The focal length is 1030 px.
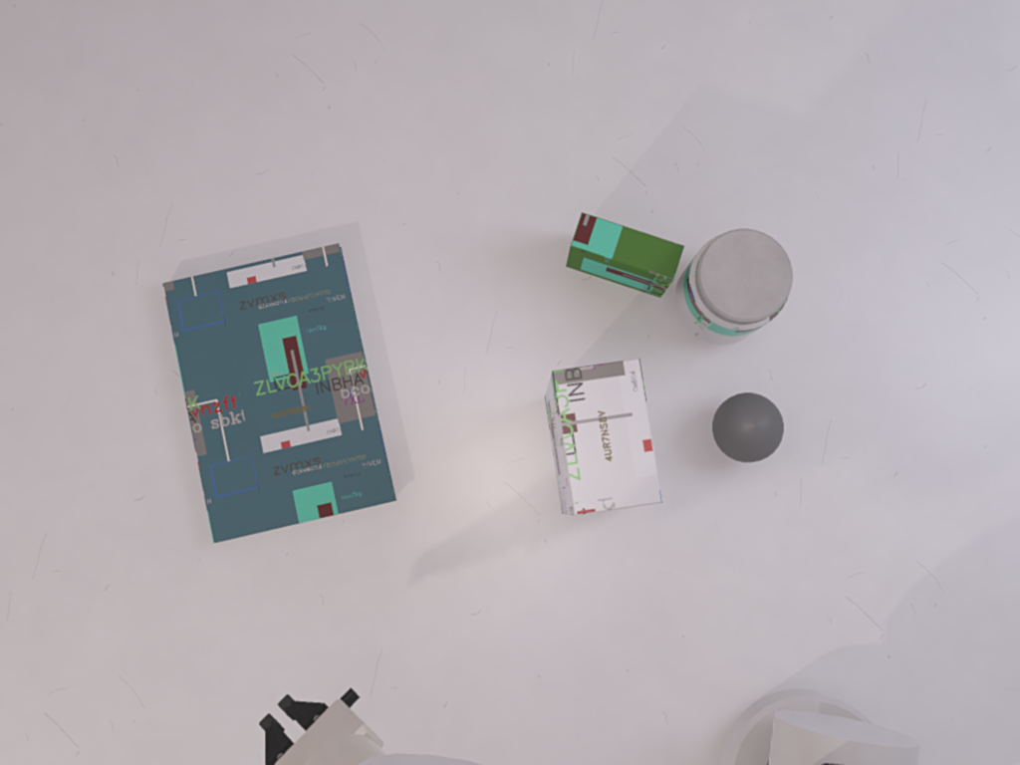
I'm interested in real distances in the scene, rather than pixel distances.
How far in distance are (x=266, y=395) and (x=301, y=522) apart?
4.27 inches

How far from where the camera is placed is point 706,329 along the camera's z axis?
818mm

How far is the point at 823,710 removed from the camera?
2.613 ft

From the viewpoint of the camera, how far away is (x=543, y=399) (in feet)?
2.83

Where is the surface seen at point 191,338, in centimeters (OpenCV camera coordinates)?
(-26.5, -3.7, 85.5)

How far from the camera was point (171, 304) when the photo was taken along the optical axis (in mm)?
858

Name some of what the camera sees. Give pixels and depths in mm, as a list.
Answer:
- book (278, 392): 849 mm

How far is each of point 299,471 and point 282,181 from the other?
0.25 m

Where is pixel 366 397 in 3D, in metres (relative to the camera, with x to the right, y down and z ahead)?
(-0.119, 0.013, 0.849)

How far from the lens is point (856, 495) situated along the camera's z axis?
2.793 ft

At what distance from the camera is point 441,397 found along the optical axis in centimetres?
86.2

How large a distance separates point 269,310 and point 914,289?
1.790 feet

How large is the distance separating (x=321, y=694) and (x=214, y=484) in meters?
0.19

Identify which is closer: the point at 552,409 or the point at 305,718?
the point at 305,718

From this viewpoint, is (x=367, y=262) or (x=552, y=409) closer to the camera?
(x=552, y=409)

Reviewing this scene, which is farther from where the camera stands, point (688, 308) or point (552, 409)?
point (688, 308)

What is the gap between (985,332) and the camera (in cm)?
86.7

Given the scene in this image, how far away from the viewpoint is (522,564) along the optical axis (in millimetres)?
845
